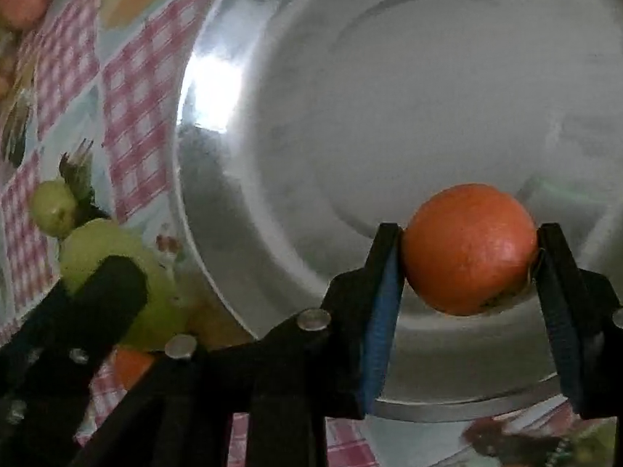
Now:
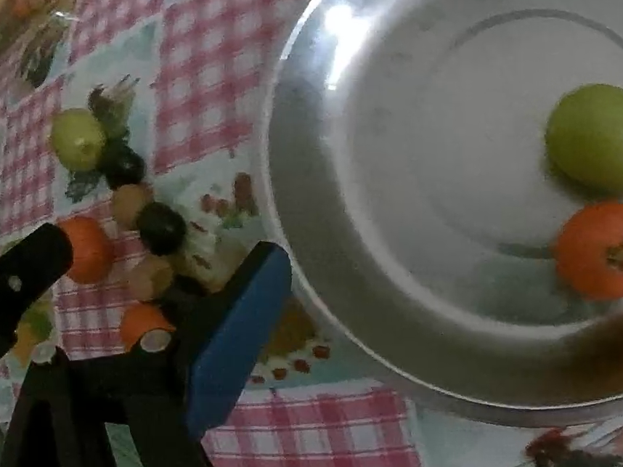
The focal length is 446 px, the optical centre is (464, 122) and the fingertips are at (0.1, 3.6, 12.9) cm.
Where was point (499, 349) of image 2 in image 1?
[417, 347]
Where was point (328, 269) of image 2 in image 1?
[250, 293]
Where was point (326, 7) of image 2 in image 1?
[208, 45]
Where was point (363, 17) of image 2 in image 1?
[243, 45]
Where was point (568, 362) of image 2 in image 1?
[487, 351]
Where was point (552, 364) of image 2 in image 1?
[471, 354]
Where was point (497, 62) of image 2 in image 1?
[376, 57]
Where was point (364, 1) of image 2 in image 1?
[240, 29]
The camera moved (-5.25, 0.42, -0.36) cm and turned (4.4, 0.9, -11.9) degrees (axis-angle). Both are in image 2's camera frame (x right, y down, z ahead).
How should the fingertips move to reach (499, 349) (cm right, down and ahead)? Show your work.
Same point in image 1: (417, 347)
Lens distortion: too large to triangulate
Estimated depth ≈ 14.9 cm
Right of the camera ≈ 1.3 cm
Down from the camera ≈ 8.4 cm
Offset = (right, down, depth) - fingertips = (1.3, 8.4, 14.9) - (0.1, 3.6, 12.9) = (1.2, 4.8, 2.0) cm
Would closing now pinch that exact spot? no
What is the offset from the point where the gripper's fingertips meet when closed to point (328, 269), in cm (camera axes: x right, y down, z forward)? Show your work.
Same point in image 1: (250, 293)
Lens distortion: too large to triangulate
Estimated depth ≈ 15.5 cm
Right of the camera ≈ -5.1 cm
Down from the camera ≈ 5.5 cm
Offset = (right, down, depth) - fingertips = (-5.1, 5.5, 15.5) - (0.1, 3.6, 12.9) = (-5.2, 1.9, 2.6) cm
Would closing now pinch that exact spot? no
